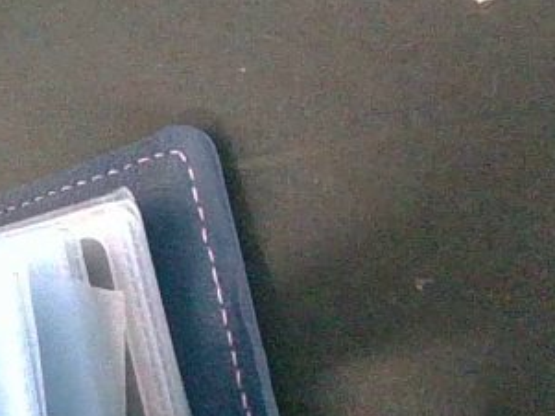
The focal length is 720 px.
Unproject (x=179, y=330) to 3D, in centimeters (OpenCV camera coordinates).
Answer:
(-1.4, 1.8, 10.4)

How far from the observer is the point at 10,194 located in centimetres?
12.0

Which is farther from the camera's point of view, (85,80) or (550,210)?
(85,80)

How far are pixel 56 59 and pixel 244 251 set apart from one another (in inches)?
1.72

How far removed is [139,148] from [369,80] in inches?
1.40

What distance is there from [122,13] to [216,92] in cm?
2.0

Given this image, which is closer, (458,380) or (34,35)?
(458,380)

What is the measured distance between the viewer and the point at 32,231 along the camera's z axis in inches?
4.26

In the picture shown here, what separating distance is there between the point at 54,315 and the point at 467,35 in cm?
6.9

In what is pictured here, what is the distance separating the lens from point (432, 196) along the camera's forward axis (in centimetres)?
9.5

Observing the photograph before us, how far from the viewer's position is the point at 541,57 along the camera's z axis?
0.292ft

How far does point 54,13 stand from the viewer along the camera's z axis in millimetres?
116

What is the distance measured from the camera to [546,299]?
0.294 feet

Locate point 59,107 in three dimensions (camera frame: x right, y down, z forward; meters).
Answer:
(-0.035, -0.016, 0.116)

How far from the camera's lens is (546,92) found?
0.09m

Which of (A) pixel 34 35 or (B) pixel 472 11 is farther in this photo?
(A) pixel 34 35

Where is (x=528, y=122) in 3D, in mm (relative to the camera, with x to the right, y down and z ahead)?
(31, -11, 90)

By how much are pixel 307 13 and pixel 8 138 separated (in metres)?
0.06

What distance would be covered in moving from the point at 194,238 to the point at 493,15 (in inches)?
1.97

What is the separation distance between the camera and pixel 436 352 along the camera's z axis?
0.10 m

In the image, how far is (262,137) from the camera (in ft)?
0.34
